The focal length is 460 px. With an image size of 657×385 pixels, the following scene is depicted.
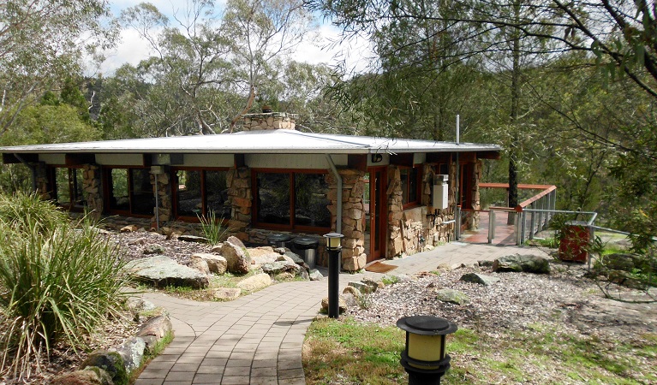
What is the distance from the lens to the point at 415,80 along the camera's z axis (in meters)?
4.95

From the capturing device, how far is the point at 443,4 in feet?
14.9

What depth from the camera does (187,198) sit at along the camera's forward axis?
11.1m

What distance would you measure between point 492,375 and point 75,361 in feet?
10.6

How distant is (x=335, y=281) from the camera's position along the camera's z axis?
4852 millimetres

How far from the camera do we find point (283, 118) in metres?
13.8

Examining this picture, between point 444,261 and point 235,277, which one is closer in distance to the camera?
point 235,277

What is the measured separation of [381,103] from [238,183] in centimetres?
605

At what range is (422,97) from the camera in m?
5.34

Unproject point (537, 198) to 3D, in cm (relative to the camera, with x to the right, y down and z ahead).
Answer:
(554, 17, 1221)

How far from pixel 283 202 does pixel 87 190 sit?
5.88 meters

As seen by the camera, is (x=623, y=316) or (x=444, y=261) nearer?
(x=623, y=316)

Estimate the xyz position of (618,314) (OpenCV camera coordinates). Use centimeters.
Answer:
(338, 143, 538)

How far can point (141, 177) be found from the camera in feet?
38.1

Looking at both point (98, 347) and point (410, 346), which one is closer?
point (410, 346)

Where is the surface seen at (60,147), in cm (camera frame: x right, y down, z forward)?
(-662, -111, 1138)

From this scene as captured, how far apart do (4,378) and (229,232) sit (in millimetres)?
6860

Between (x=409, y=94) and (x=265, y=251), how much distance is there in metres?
4.45

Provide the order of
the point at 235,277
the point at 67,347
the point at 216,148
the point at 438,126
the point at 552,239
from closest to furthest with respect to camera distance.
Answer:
1. the point at 67,347
2. the point at 235,277
3. the point at 216,148
4. the point at 552,239
5. the point at 438,126

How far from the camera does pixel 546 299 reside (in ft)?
19.6

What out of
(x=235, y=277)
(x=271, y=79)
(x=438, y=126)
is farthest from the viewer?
(x=271, y=79)

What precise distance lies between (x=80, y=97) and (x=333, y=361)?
27861mm

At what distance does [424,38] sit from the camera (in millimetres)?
4828
